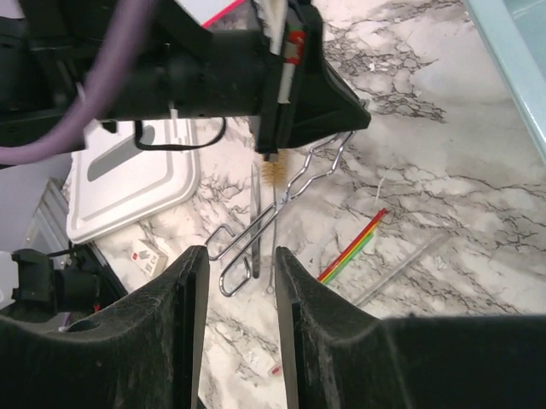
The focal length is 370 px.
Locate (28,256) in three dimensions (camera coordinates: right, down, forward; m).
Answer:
(-0.320, 0.069, 0.464)

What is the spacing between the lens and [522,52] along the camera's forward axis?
6.31 inches

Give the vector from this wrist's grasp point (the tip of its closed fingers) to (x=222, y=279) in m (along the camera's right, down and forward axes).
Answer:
(-0.045, 0.066, 0.273)

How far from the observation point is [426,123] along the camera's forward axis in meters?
0.32

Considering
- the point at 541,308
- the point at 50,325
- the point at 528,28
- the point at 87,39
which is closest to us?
the point at 87,39

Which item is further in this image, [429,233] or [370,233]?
[370,233]

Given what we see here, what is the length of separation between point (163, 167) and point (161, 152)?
2.4 centimetres

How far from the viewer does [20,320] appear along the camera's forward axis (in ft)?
1.47

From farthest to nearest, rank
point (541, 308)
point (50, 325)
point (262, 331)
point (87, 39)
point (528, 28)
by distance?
point (50, 325)
point (262, 331)
point (528, 28)
point (541, 308)
point (87, 39)

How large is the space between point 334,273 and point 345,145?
0.12 meters

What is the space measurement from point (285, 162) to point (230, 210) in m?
0.09

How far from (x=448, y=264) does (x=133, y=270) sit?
0.41 metres

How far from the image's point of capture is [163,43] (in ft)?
0.66

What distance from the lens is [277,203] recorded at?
15.58 inches

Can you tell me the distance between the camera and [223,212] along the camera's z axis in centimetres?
43.9

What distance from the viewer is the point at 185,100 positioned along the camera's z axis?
0.737ft

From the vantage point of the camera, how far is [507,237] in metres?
0.28

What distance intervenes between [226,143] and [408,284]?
26.3 centimetres

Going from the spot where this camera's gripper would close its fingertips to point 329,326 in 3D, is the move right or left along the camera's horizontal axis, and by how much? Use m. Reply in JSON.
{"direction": "right", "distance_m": 0.024}

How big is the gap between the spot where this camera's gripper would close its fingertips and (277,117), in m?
0.13

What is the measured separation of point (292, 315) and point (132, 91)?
17.9 centimetres

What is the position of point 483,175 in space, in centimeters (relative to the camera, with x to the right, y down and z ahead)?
(16.1, -2.2, 29.2)

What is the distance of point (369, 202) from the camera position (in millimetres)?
339

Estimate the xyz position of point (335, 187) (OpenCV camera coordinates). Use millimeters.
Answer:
(60, -16, 361)

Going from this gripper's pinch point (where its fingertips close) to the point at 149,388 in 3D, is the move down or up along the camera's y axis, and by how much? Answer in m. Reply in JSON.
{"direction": "down", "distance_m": 0.017}

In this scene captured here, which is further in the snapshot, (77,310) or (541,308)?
(77,310)

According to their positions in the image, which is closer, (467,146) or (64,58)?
(64,58)
